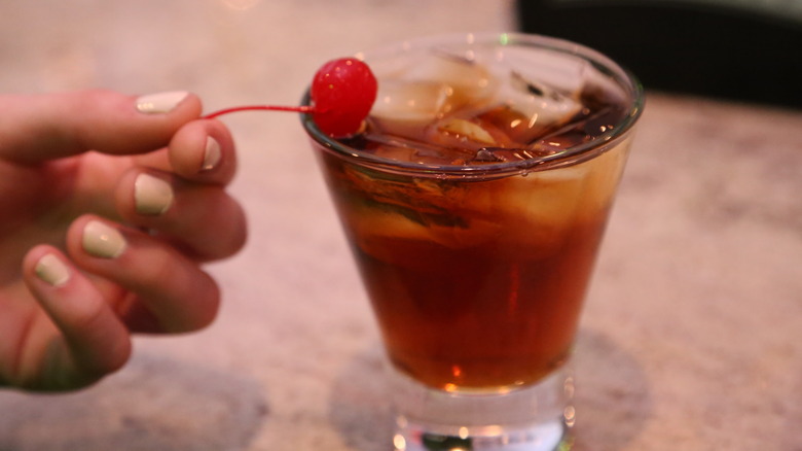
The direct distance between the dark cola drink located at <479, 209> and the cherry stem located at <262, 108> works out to 7 cm.
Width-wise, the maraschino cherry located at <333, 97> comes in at 2 cm.
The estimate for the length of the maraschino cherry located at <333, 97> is 5 cm.
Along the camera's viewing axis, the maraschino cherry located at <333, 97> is 32 cm out.
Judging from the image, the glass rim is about 9 cm long.
